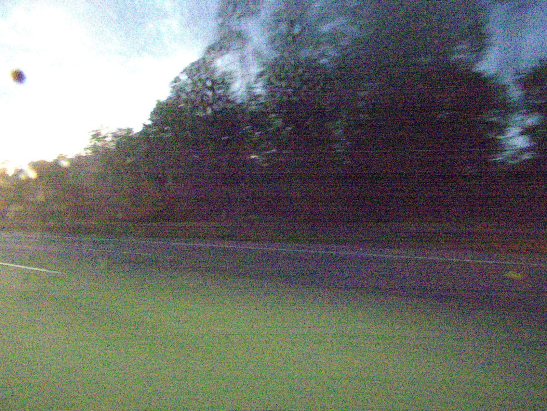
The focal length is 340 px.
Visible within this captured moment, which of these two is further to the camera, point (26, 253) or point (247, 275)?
point (26, 253)

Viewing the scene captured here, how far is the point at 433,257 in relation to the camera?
11.4 meters

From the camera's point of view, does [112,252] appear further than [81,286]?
Yes

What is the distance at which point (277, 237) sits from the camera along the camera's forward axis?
1935 cm

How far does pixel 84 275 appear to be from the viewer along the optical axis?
27.4ft

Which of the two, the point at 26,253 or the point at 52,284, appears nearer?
the point at 52,284

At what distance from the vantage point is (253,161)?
1609 inches

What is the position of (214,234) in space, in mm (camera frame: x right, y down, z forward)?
(-3800, 1780, 21712)

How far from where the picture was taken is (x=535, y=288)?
6.71 m

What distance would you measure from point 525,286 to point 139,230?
26.2 meters

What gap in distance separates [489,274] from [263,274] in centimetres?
561

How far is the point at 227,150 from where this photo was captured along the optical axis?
156 feet

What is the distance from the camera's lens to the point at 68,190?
61.8 meters

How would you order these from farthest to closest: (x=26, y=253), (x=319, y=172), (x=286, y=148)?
(x=286, y=148) > (x=319, y=172) > (x=26, y=253)

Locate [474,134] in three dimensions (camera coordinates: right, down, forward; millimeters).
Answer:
(23066, -7794, 38790)

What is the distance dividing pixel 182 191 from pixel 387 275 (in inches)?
1548

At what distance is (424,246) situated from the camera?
14.8 m

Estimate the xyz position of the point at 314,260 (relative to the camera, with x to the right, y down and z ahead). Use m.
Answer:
(1.33, 1.71, 10.84)

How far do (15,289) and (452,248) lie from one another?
14.4 meters

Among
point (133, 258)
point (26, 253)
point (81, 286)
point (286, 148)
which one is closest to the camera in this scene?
point (81, 286)

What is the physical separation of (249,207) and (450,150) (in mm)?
25046

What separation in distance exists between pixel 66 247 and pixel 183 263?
8.37 m

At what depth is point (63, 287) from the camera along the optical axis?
276 inches
